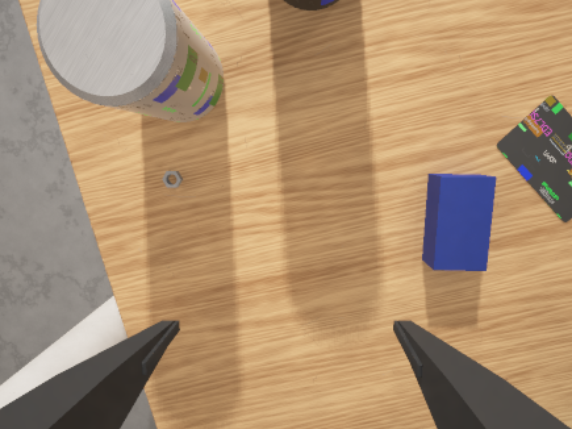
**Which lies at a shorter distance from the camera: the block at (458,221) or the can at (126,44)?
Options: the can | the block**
the can

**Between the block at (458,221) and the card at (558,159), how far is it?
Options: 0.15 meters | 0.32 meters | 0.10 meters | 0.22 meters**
0.10 meters

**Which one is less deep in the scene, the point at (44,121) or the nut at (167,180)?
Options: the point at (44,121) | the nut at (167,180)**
the nut at (167,180)

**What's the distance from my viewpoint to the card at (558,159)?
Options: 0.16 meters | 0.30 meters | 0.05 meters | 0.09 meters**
0.30 meters

